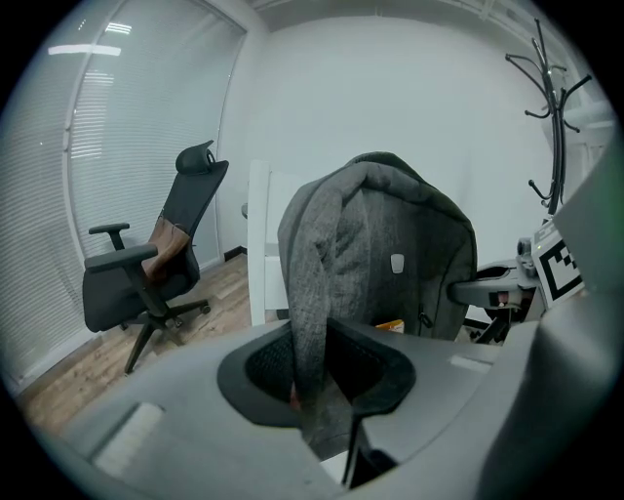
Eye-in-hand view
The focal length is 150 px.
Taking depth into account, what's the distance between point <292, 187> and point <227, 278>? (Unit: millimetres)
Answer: 1305
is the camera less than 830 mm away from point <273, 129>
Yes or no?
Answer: no
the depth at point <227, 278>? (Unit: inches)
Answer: 47.4
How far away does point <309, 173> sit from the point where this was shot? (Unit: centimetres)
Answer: 109.0
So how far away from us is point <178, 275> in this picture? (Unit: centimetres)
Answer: 51.9
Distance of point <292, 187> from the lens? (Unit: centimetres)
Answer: 18.1
